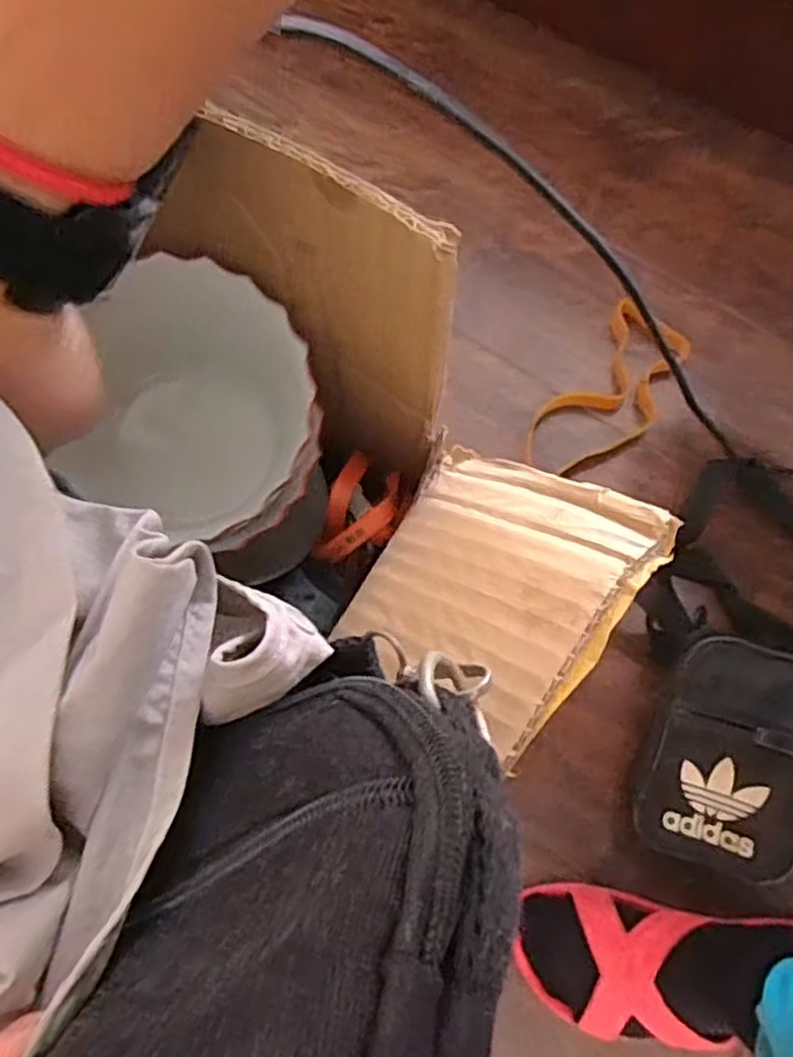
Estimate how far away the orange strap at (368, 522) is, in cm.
33.7
